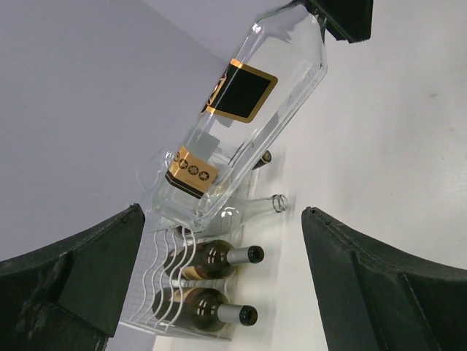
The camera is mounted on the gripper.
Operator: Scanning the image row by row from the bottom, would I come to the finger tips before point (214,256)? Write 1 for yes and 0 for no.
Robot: 0.
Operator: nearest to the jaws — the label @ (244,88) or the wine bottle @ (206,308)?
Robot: The label is nearest.
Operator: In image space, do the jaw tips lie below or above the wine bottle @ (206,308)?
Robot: The jaw tips appear above the wine bottle @ (206,308) in the photo.
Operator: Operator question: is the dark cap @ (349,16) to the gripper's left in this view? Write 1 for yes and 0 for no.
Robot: 0
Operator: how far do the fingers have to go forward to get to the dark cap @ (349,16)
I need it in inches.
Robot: About 5.2 inches along the axis.
